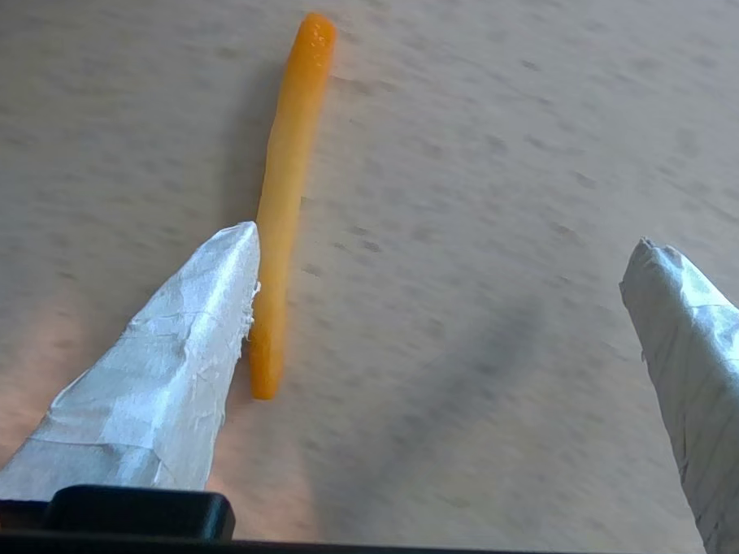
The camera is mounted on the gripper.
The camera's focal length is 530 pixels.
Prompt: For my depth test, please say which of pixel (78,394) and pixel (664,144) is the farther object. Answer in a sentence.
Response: The more distant is pixel (664,144).

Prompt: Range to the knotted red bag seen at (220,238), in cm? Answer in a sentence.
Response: I can't find the knotted red bag in this picture.

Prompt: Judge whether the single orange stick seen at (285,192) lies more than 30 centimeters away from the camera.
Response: no

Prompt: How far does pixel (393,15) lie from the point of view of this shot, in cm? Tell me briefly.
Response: Looks like 12.4 centimeters.

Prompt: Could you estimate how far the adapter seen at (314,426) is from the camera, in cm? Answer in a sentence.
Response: I don't see any adapter in this image.

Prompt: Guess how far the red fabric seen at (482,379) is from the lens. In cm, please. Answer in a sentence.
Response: No red fabric in view, so I can't say.

